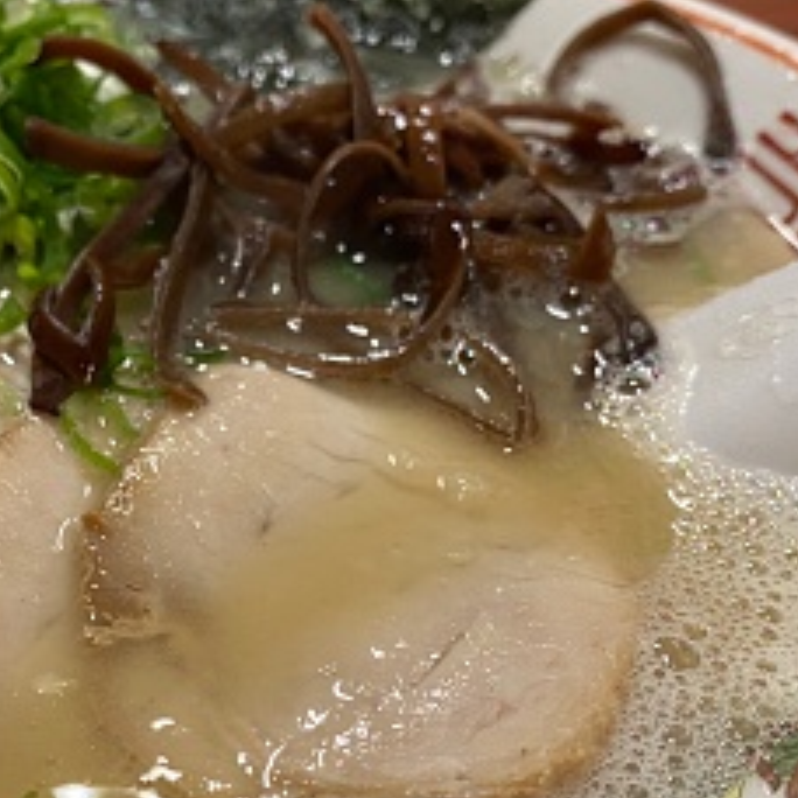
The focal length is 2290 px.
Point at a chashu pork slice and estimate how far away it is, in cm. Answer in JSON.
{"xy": [362, 600], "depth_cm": 22.2}
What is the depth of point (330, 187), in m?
0.266
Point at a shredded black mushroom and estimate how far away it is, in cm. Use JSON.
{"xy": [369, 225], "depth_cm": 27.1}
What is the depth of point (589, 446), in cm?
25.0
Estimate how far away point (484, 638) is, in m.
0.220
